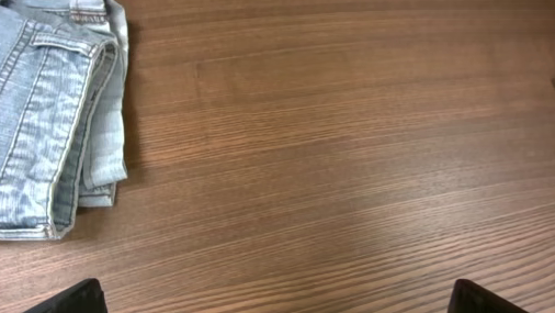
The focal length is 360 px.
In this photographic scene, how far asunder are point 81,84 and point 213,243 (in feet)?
0.553

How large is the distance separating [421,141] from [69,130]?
0.342m

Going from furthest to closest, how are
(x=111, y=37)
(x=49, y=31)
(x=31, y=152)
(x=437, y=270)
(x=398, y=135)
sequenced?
(x=398, y=135) → (x=437, y=270) → (x=111, y=37) → (x=49, y=31) → (x=31, y=152)

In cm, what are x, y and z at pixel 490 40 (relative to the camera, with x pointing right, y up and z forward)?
(28.0, 15.2, 46.6)

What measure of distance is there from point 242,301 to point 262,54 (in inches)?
9.83

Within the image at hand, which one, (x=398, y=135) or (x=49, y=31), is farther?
(x=398, y=135)

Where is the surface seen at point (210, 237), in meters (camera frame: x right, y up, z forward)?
(-0.061, -0.073, 0.319)

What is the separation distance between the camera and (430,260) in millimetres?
357

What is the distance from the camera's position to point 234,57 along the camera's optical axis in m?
0.378

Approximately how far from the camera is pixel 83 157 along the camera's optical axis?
0.946ft

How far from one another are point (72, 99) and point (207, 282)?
0.184 m

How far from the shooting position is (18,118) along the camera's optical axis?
26.7 cm

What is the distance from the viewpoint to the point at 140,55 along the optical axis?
1.172 ft

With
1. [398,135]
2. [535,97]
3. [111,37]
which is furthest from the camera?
[535,97]

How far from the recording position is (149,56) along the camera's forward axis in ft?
1.177

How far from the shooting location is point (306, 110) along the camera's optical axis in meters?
0.377

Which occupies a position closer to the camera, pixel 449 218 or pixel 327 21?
pixel 449 218

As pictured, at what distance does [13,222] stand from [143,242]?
0.314 feet

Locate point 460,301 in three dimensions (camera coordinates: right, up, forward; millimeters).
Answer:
(47, -37, 89)

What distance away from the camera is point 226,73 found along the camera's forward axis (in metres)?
0.371

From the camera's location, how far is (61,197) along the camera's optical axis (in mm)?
268

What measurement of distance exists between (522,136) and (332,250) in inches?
11.31

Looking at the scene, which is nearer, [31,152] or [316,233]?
[31,152]
